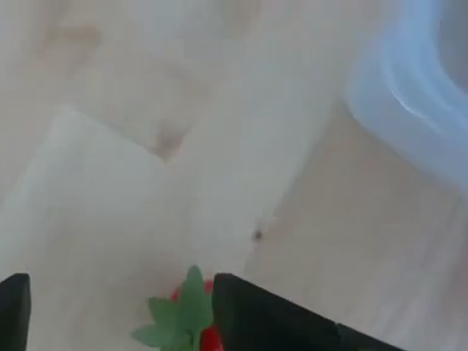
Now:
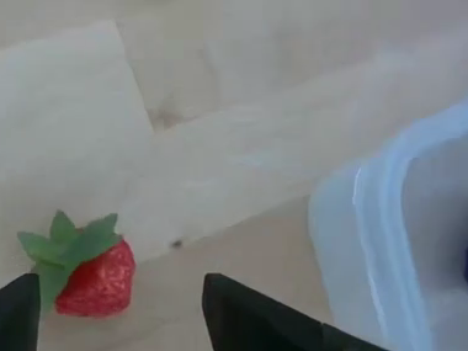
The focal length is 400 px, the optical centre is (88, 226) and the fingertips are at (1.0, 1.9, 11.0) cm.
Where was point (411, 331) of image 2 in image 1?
out of view
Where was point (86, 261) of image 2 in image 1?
[207, 328]
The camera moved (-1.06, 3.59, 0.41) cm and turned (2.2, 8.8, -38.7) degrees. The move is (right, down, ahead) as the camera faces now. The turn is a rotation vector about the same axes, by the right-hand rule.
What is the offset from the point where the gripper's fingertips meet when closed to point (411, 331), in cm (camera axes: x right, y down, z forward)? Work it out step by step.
Match in image 1: out of view, so can't triangulate
Depth ≈ 13.2 cm
Right of the camera ≈ 10.9 cm
Down from the camera ≈ 3.5 cm
Offset = (right, down, depth) - fingertips = (10.9, 3.5, 13.2) - (1.0, 1.9, 11.0) = (9.9, 1.6, 2.2) cm
Between the fingers? no
